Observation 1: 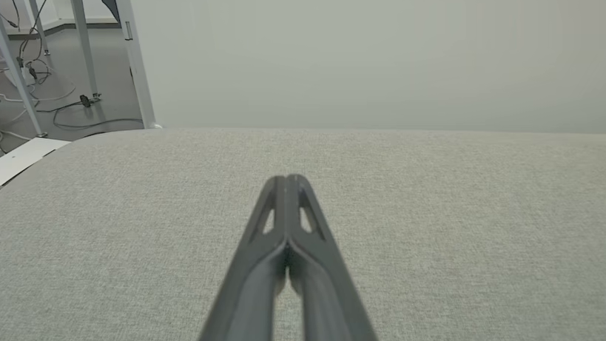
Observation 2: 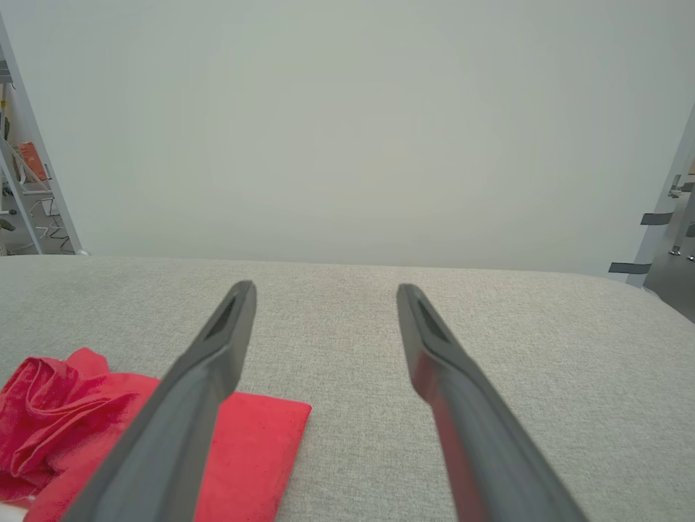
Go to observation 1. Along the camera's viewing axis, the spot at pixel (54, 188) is 371 millimeters out.
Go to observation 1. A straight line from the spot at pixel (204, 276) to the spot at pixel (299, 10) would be 513 millimeters long.
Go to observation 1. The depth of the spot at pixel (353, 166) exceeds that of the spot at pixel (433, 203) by 54 millimeters.
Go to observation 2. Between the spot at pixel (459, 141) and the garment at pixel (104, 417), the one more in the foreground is the garment at pixel (104, 417).
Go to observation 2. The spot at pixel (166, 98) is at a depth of 630 millimeters.
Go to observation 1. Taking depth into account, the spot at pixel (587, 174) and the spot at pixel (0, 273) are 559 millimeters apart.
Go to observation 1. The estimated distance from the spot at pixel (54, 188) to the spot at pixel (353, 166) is 327 millimeters.
